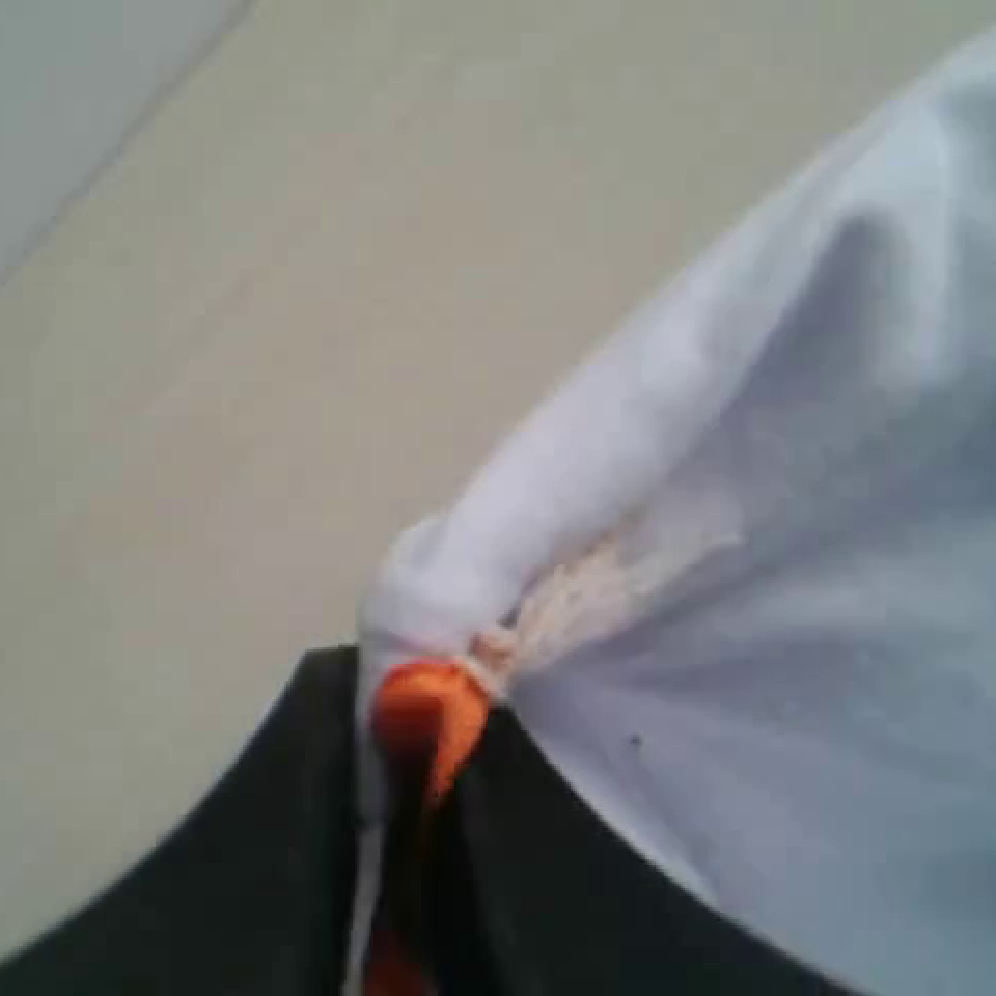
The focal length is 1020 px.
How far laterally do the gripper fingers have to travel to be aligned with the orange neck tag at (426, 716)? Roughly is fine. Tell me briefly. About 2 mm to the right, I think.
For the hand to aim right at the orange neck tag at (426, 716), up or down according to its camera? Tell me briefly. Up, in the image.
